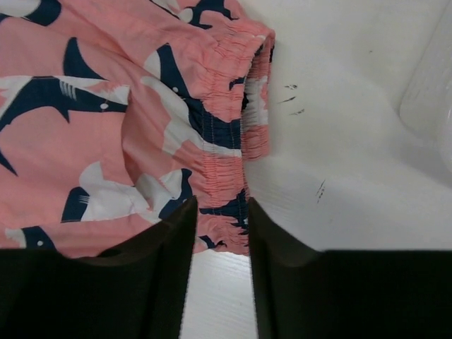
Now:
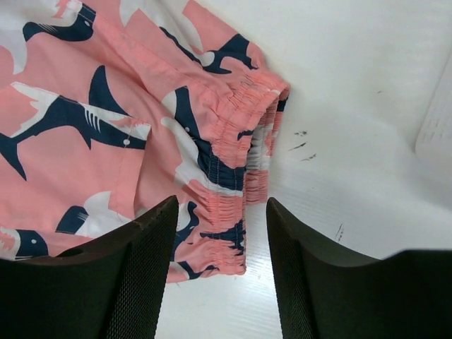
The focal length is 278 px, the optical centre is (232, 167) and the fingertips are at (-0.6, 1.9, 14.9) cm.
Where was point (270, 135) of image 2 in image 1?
[265, 88]
